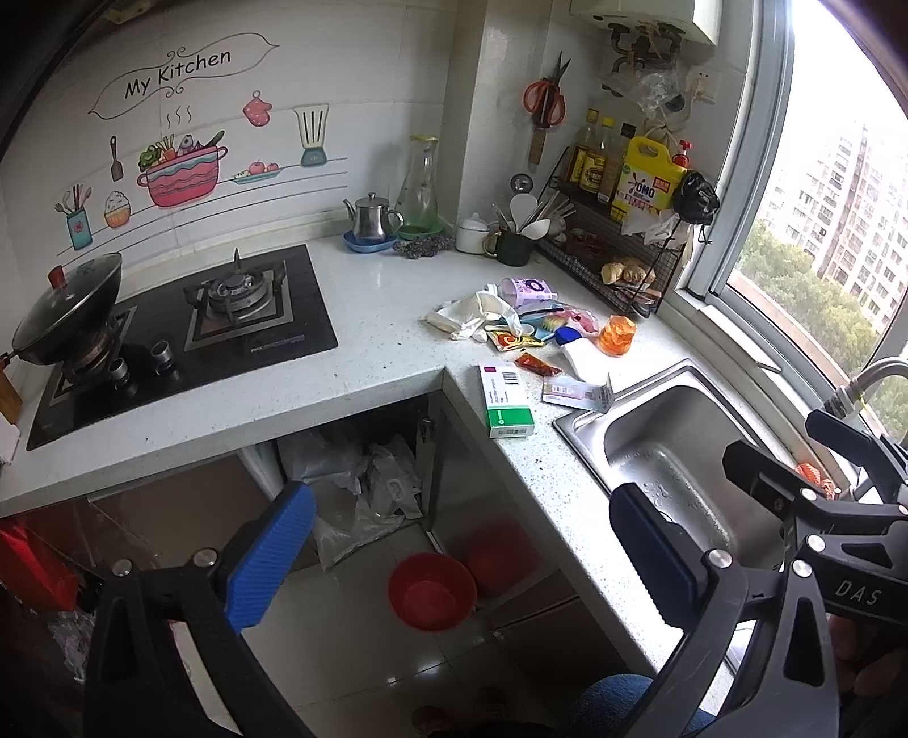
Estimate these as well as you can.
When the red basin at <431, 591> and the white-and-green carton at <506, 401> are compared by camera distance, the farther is the red basin.
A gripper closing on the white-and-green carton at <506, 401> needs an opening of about 6 cm.
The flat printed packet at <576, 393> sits 50 cm from the camera.
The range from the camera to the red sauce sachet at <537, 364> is 53 cm.
